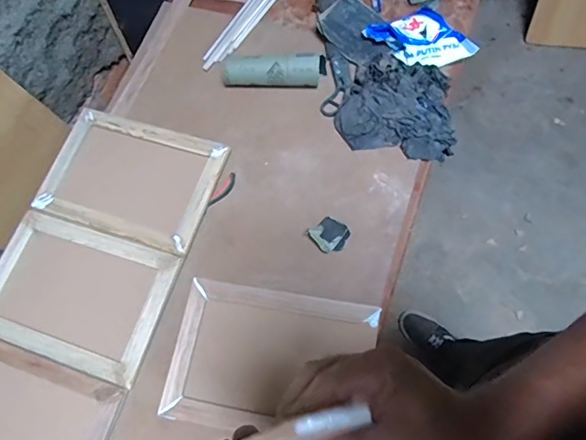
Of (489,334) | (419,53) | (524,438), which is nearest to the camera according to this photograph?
(524,438)

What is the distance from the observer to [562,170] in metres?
1.53

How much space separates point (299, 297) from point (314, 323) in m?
0.04

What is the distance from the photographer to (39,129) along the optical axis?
1.02 m

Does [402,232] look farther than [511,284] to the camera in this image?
No

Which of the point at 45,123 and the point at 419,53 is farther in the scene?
the point at 45,123

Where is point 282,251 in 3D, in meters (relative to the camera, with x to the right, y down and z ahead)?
(-0.018, 0.052, 0.749)

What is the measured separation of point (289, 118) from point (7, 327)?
57.9cm

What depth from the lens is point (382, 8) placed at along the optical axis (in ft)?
2.92

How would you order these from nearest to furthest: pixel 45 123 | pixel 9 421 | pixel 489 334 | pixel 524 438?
pixel 524 438
pixel 9 421
pixel 45 123
pixel 489 334

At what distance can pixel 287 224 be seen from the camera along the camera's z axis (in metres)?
0.76

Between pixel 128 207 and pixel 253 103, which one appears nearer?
pixel 128 207

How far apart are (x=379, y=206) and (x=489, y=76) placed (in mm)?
1104

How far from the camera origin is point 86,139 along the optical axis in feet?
2.66

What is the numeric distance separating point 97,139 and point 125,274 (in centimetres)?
25.1

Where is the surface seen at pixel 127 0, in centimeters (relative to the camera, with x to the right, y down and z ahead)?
(-44.3, -58.6, 121.6)

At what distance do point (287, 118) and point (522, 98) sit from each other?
1113 mm

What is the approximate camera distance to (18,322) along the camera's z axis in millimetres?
726

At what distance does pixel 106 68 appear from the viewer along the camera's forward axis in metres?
1.29

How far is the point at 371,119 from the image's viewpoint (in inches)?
30.02

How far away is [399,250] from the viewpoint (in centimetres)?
73.1

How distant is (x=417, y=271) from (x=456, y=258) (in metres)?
0.13

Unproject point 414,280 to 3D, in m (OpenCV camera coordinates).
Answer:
(0.391, 0.193, 1.463)
